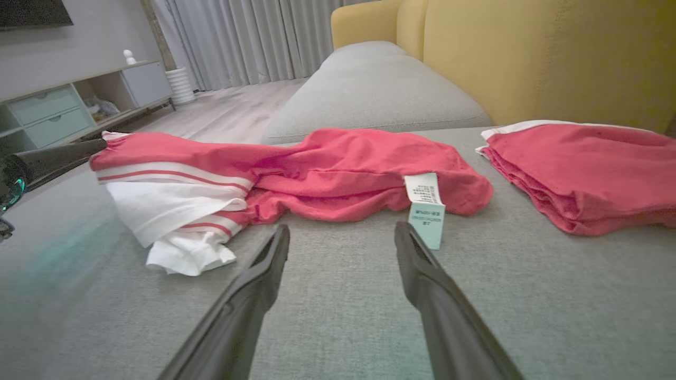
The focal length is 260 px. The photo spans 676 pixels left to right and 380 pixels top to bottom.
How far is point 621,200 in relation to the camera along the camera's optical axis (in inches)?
7.14

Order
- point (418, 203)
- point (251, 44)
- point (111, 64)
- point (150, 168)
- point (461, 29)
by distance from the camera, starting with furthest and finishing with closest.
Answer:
point (251, 44), point (111, 64), point (461, 29), point (150, 168), point (418, 203)

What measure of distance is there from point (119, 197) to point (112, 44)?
330.3 cm

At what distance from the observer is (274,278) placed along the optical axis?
8.9cm

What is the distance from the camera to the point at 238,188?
0.847ft

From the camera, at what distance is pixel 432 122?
562 millimetres

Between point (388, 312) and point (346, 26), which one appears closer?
point (388, 312)

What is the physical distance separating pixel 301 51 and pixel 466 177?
377.1cm

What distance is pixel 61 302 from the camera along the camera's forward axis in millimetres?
207

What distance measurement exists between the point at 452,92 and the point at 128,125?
9.936ft

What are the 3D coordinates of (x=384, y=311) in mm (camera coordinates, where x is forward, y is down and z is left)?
(165, 64, -29)

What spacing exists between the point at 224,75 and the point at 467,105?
150.96 inches

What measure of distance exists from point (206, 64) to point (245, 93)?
969 mm

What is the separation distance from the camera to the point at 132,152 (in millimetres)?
264

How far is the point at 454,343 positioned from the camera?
0.06 meters

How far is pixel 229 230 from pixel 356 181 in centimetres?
11.8

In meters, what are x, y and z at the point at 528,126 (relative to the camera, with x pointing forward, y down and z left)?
(0.279, -0.092, -0.208)

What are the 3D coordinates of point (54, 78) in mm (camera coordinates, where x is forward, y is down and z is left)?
(1872, -1026, 2191)

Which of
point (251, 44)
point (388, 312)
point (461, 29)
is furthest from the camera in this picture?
point (251, 44)

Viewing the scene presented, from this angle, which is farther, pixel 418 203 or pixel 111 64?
pixel 111 64

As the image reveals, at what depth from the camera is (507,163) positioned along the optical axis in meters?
0.26

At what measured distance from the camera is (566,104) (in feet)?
1.54
